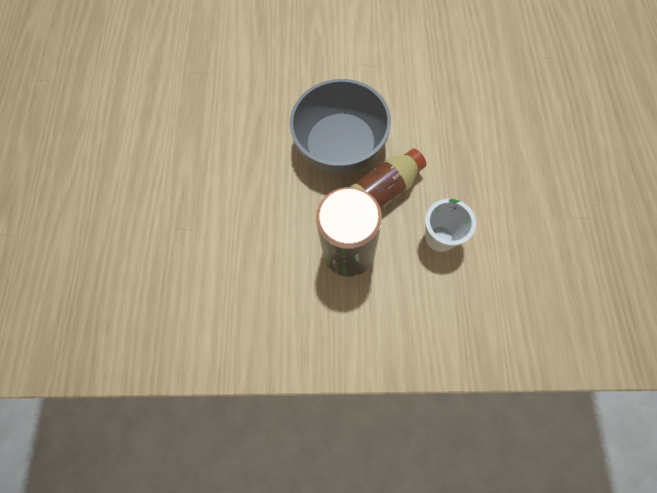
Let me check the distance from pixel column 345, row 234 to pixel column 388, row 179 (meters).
0.136m
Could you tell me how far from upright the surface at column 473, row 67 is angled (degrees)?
90°
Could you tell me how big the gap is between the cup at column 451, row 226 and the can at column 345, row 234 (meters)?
0.057m
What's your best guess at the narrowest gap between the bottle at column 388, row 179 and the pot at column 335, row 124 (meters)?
0.009m
